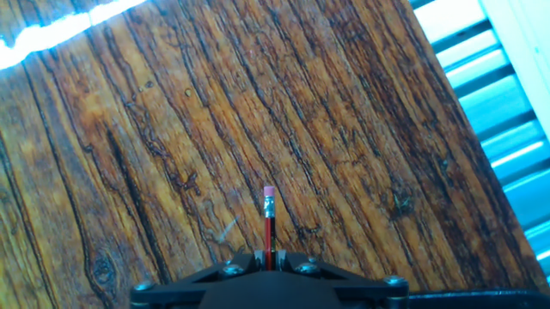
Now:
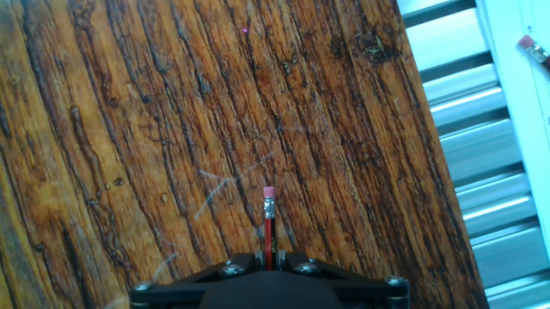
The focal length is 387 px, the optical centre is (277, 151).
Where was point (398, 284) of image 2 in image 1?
on the gripper
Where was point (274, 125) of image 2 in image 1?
[272, 19]
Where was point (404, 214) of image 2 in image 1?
[393, 78]
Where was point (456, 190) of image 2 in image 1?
[436, 52]
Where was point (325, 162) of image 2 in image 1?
[319, 44]
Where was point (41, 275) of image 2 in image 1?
[92, 172]
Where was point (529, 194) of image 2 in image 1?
[501, 47]
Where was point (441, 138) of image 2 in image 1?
[415, 10]
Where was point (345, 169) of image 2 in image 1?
[336, 48]
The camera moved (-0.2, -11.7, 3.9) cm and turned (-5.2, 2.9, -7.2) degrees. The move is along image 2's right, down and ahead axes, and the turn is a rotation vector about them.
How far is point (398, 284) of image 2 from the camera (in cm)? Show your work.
Match in image 1: it moves with the camera, so can't triangulate
Depth ~ 11.8 cm
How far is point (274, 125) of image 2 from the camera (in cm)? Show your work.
Match in image 1: (272, 19)
Lens distortion: small
With the camera's turn undone = (272, 19) rotated by (5.2, -2.9, 7.2) degrees = (271, -22)
Disparity in y = -22 - 125 = -147 px
Pixels from centre = -22 - 151 = -173 px
Depth = (focal length * move down - pixels from centre * move ahead) / disparity = (387 * (-11.7) - (-173) * 3.9) / (-147) = (-4527.9 - (-674.7)) / (-147) = -3853.2 / (-147) = 26.2 cm
